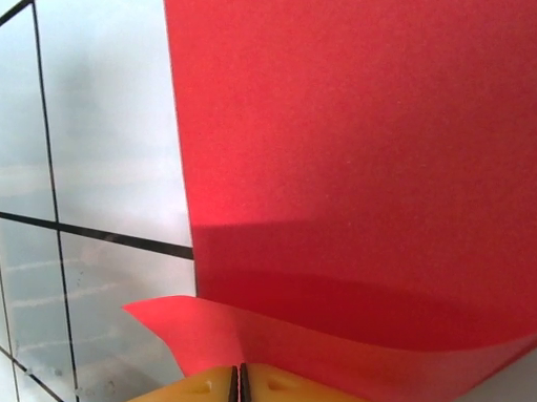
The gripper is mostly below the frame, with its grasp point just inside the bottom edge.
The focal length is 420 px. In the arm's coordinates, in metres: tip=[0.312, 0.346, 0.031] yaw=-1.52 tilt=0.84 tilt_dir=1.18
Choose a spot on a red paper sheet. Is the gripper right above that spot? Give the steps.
Red paper sheet: pixel (372, 124)
Where the gripper would land: (283, 363)
Error right in the picture ≈ 0.022 m
Error up in the picture ≈ 0.056 m
Picture right, in the arm's axes = (cos(yaw), sin(yaw)) = (cos(-1.52), sin(-1.52)) = (0.051, -0.999)
Picture up, in the arm's axes = (-sin(yaw), cos(yaw)) = (0.999, 0.051)
Move = error right × picture right + error up × picture up = 0.022 × (0.051, -0.999) + 0.056 × (0.999, 0.051) = (0.057, -0.019) m
Target = tip + move = (0.312, 0.346) + (0.057, -0.019) = (0.369, 0.327) m
Distance to move = √(0.057² + (-0.019)²) = 0.060 m
Lined up (within 0.02 m)? 0.060 ≥ 0.02, so no
